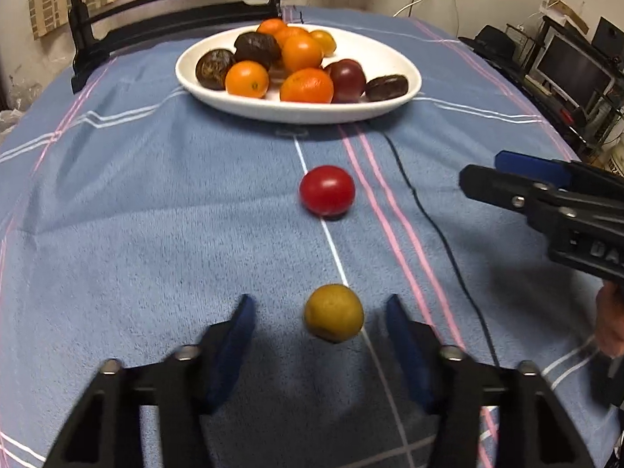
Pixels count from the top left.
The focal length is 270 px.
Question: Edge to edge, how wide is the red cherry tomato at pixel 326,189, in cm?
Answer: 3.1cm.

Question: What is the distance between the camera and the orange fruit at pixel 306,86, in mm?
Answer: 181mm.

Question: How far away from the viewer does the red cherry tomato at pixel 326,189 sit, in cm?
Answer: 14.8cm.

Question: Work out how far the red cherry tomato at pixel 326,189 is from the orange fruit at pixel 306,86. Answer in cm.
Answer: 9.2cm.

